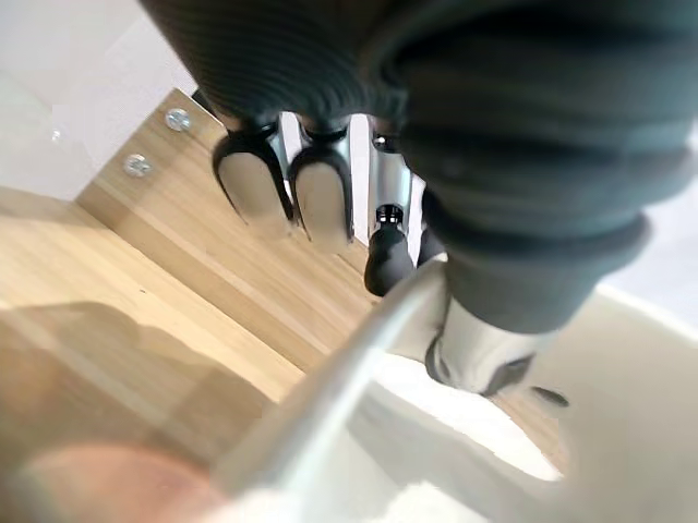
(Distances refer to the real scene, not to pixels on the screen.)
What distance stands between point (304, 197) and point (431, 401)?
4.36 inches

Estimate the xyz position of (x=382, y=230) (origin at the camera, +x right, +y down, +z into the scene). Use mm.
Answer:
(9, -15, 120)

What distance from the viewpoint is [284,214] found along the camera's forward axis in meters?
0.105

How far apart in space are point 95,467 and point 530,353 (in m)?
0.098

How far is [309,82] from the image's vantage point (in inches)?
2.54

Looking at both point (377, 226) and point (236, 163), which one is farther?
point (377, 226)

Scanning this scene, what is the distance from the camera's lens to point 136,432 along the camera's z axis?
0.082 metres

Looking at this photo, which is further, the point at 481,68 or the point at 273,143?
the point at 273,143

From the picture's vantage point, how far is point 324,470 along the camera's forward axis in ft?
0.364

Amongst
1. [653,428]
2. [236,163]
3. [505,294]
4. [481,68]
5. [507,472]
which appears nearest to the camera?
[481,68]

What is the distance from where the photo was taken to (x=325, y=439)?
0.247 ft

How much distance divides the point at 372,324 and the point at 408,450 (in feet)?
0.249

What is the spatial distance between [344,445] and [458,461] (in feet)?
0.179

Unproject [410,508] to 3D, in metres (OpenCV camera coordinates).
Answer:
(0.019, 0.088, 0.121)

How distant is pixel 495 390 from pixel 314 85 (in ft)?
0.288

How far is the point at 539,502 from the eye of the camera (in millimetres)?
144

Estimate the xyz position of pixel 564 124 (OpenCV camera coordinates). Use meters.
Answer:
(0.027, -0.020, 0.044)

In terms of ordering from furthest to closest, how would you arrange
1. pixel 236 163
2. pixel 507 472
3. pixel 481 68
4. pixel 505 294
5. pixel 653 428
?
pixel 507 472 → pixel 653 428 → pixel 236 163 → pixel 505 294 → pixel 481 68

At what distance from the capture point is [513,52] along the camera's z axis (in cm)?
4.1

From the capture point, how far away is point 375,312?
0.299ft

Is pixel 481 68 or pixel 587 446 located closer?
pixel 481 68

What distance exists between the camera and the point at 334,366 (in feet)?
0.273
